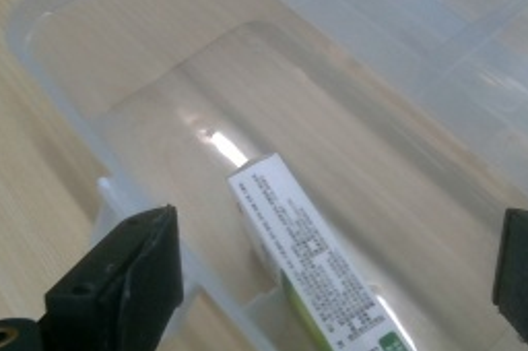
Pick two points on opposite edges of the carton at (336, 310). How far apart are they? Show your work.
Actual span ≈ 2.7 cm
Opposite edges: (313, 326), (369, 290)
Span in pixels = √((369 − 313)² + (326 − 290)²) = 67 px
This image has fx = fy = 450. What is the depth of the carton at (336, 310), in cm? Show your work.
Depth = focal length × actual span / span in pixels = 450 × 2.7 / 67 = 18.1 cm
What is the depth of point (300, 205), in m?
0.201
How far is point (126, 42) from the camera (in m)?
0.367
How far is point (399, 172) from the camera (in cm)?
31.7
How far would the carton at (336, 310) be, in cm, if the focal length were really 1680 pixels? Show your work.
Depth = focal length × actual span / span in pixels = 1680 × 2.7 / 67 = 67.7 cm
